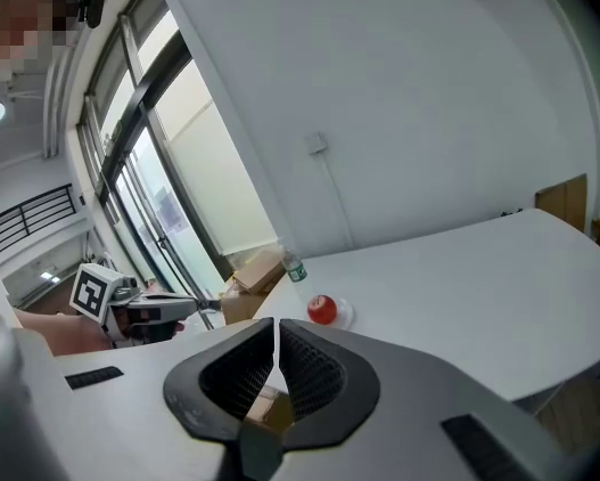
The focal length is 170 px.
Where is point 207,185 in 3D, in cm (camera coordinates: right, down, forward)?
(-72.2, -43.8, 119.9)

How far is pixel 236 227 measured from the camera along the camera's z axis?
1.299 meters

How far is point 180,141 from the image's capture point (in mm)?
1089

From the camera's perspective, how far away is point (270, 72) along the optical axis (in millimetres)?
555

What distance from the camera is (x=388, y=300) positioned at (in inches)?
17.08

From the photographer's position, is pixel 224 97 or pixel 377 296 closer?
pixel 377 296

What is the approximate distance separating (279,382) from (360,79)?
3.274 ft

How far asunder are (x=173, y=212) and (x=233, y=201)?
2.627 ft

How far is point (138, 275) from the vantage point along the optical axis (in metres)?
2.351

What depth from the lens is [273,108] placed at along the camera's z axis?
63.4 cm

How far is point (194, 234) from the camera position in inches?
57.41

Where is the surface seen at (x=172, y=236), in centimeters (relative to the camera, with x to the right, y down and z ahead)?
(-140.4, -3.2, 160.1)

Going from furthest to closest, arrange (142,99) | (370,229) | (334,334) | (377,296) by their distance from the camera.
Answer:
(142,99)
(370,229)
(377,296)
(334,334)

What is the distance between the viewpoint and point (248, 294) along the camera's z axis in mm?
797

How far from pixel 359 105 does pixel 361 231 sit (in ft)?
1.751

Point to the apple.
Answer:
[322, 309]

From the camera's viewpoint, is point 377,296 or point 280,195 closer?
point 377,296

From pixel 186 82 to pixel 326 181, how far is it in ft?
4.512
